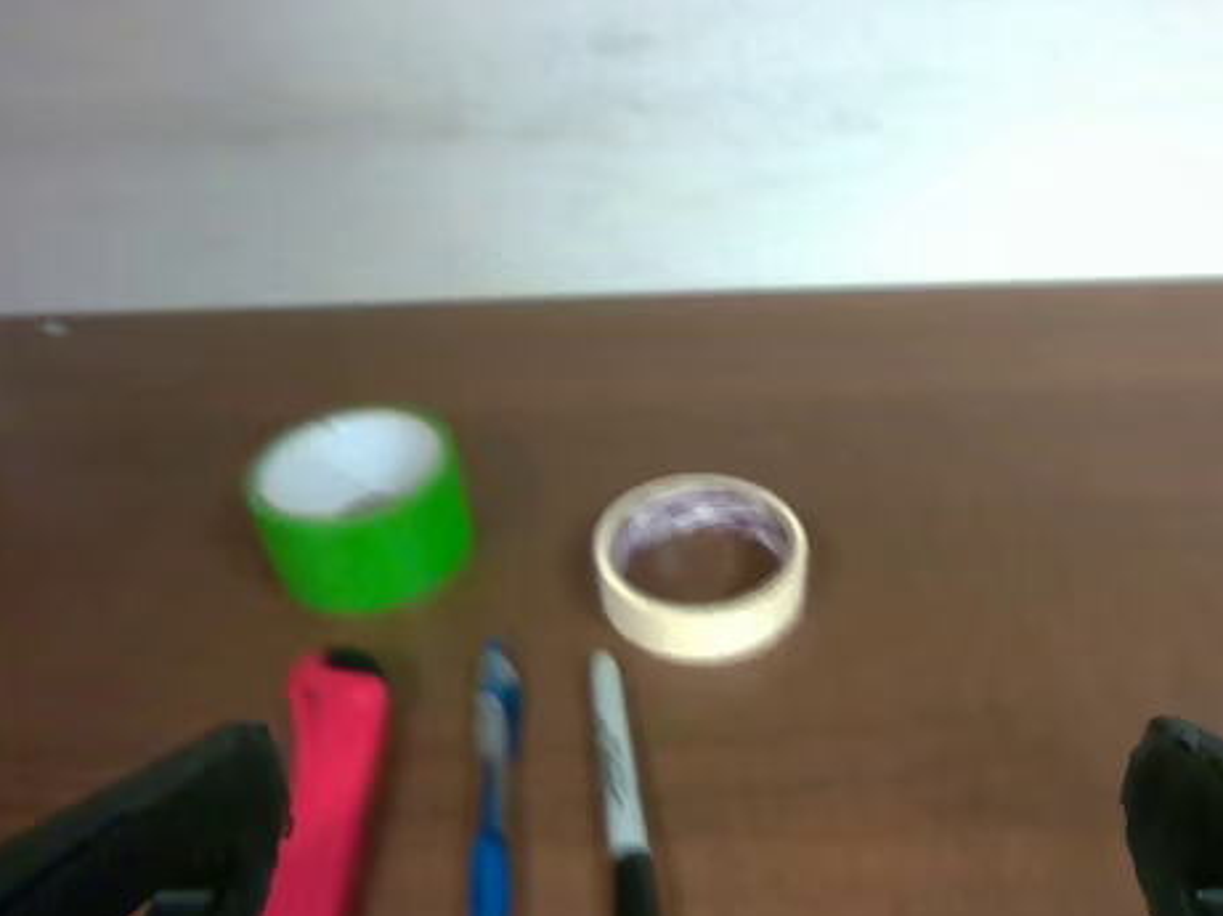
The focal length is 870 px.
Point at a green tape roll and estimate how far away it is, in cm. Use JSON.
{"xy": [356, 489], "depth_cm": 40.4}
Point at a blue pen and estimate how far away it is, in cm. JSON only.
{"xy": [497, 678], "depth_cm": 33.3}
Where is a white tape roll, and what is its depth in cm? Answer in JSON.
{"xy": [680, 505], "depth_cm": 40.2}
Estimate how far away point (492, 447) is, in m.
0.48
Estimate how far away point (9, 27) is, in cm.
52.3
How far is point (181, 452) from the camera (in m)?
0.48
